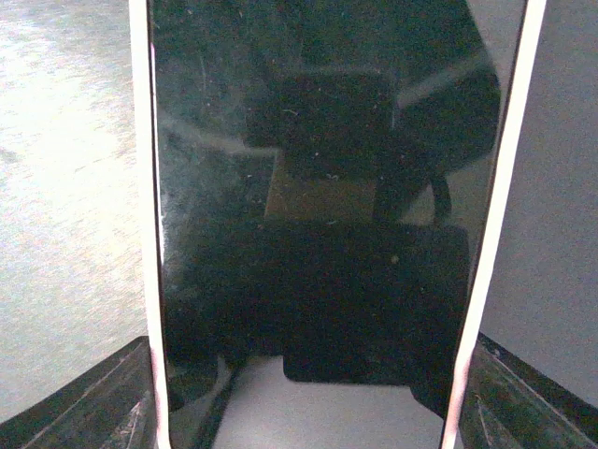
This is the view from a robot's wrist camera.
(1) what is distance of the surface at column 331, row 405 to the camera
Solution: roughly 8.7 centimetres
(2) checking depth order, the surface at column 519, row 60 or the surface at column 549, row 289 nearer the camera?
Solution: the surface at column 519, row 60
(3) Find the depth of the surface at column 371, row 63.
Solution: roughly 7.0 centimetres
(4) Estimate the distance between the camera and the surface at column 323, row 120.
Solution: roughly 7.3 centimetres
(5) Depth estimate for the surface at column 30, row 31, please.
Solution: roughly 8.0 centimetres
